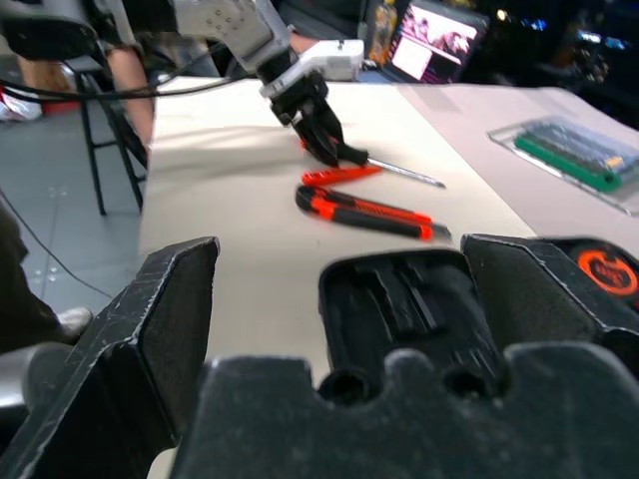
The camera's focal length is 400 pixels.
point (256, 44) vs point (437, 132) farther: Point (437, 132).
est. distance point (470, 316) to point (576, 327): 231mm.
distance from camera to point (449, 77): 922mm.
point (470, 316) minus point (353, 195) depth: -139mm.
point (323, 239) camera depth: 354mm.
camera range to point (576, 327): 62mm.
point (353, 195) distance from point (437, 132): 236mm.
